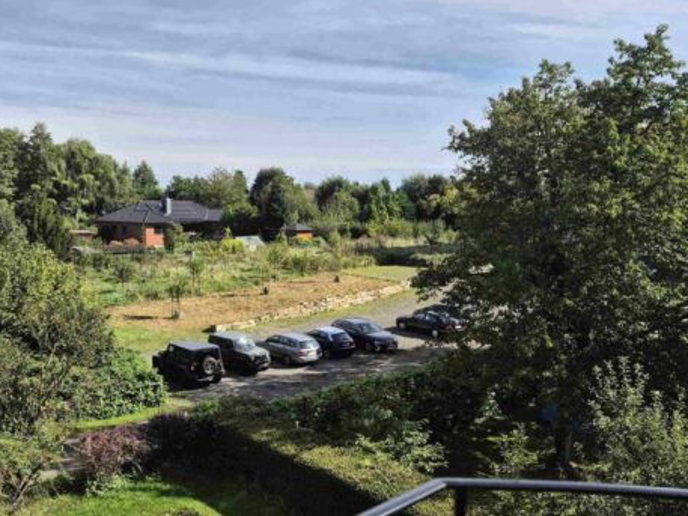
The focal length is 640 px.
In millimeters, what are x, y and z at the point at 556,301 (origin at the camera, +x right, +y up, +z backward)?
(4384, -904, -13157)

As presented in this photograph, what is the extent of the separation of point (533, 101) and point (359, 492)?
965cm

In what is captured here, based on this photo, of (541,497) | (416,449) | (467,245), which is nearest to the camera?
(541,497)

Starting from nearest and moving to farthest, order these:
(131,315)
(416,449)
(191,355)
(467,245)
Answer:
(416,449), (467,245), (191,355), (131,315)

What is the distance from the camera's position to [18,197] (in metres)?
61.3

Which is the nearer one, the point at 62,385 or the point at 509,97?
the point at 62,385

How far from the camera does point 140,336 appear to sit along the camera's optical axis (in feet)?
83.0

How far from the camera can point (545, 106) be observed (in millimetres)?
15094

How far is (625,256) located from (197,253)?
30326 millimetres

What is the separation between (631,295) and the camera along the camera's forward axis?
13.5m

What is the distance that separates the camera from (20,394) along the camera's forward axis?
12.1m

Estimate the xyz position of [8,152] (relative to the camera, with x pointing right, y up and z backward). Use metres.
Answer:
(-31.54, 9.89, -59.45)

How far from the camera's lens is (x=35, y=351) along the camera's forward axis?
15.2m

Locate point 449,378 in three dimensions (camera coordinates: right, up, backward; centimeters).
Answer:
(250, -286, -1509)

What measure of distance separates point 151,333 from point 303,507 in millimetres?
15903

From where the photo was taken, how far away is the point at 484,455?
49.6 feet

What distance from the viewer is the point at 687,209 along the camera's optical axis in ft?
43.8

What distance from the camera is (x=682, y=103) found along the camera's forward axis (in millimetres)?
16222

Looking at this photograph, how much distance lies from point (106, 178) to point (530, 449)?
64199 mm

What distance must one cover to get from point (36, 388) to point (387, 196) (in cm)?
5569

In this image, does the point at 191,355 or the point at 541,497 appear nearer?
the point at 541,497

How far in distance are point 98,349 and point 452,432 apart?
9111 mm

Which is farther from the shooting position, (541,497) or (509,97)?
(509,97)
